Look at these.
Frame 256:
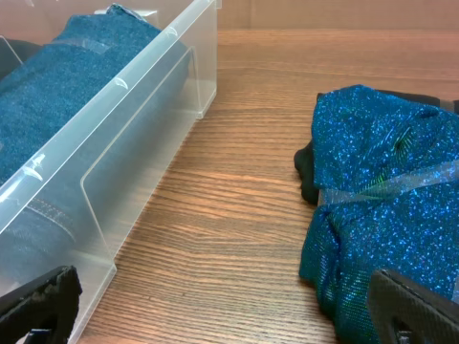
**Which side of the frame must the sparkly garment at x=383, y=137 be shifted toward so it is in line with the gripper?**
left

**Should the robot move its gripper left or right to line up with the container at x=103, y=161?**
left

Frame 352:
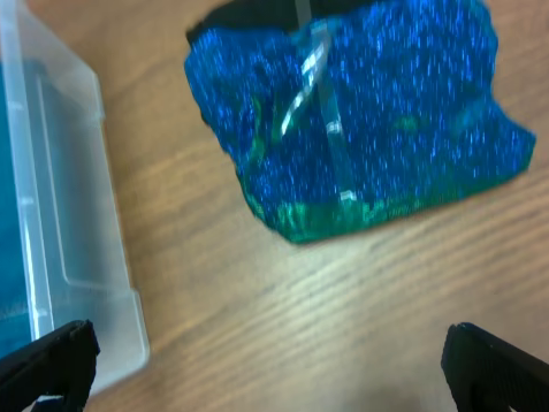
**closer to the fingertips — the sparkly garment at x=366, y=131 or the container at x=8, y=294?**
the sparkly garment

